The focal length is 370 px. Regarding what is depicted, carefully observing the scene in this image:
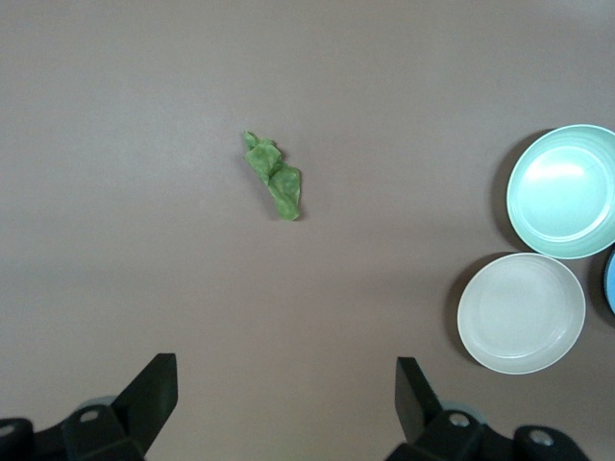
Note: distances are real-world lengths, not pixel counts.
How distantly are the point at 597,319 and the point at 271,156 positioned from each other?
0.582 m

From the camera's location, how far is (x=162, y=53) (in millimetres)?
545

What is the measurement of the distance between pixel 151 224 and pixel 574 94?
2.202 ft

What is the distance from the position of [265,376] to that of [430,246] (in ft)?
1.128

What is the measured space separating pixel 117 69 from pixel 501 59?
0.567m

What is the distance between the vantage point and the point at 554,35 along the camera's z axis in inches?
21.17

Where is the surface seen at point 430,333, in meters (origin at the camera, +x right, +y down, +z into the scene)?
(0.196, 0.162, 0.605)

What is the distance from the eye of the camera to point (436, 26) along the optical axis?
537 millimetres

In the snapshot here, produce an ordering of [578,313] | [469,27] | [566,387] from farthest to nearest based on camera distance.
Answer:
1. [566,387]
2. [578,313]
3. [469,27]

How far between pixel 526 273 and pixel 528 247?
0.041m

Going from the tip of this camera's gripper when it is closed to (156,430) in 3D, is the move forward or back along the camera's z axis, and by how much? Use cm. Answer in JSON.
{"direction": "back", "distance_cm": 3.5}

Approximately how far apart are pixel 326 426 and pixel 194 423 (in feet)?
0.736

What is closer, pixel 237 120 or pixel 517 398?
pixel 237 120

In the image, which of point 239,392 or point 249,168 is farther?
point 239,392

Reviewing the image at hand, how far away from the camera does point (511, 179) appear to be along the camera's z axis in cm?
54.6

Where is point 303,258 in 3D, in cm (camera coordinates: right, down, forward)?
(-1.2, 3.8, 58.9)

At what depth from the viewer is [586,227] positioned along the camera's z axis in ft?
1.875

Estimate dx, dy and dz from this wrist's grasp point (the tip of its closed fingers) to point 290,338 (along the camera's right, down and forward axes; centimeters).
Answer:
(-2.2, 10.7, 44.3)

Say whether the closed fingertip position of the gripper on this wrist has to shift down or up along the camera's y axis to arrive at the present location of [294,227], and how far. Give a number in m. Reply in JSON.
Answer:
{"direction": "up", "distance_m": 0.074}

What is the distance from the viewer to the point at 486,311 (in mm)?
595

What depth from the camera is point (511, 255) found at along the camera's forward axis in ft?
1.832

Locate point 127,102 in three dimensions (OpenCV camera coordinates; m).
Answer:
(-0.275, -0.199, 0.556)

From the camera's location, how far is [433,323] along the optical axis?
0.603 metres

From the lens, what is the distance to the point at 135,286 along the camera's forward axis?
23.49 inches

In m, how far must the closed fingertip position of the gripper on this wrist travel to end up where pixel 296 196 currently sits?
0.412

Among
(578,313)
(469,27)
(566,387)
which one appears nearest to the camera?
(469,27)

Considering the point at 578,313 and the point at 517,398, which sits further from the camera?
the point at 517,398
